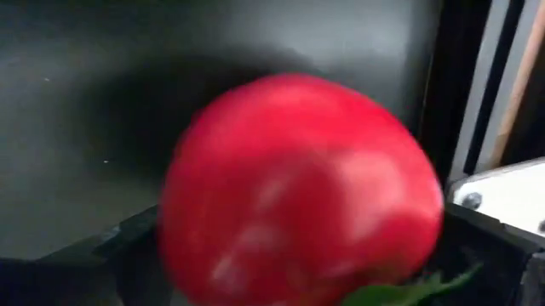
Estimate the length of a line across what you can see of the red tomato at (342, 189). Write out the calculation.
Physical span ≈ 7.4 cm
Edge pixels: (163, 189), (440, 189)
Apparent span = 440 - 163 = 277 px
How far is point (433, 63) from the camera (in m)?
0.109
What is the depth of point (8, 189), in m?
0.091
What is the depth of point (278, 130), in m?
0.063
